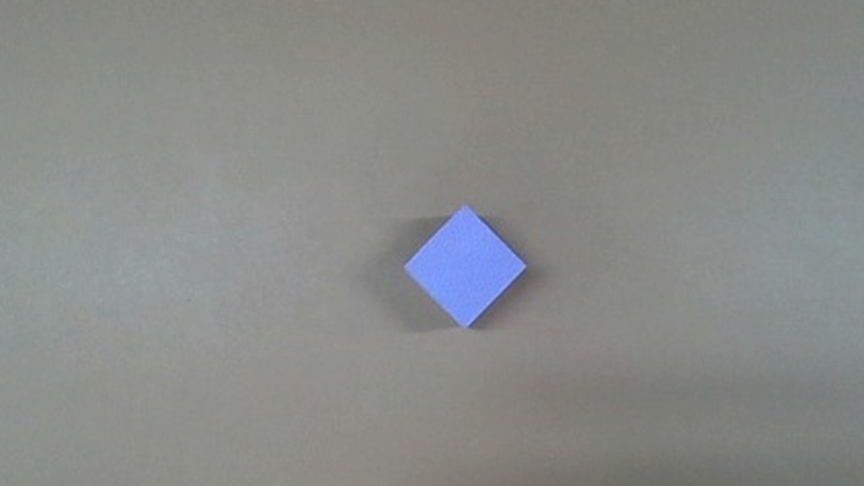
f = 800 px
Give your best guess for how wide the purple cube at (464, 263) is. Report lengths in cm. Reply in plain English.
My estimate is 6.0 cm.

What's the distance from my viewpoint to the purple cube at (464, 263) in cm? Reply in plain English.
The depth is 54.5 cm.

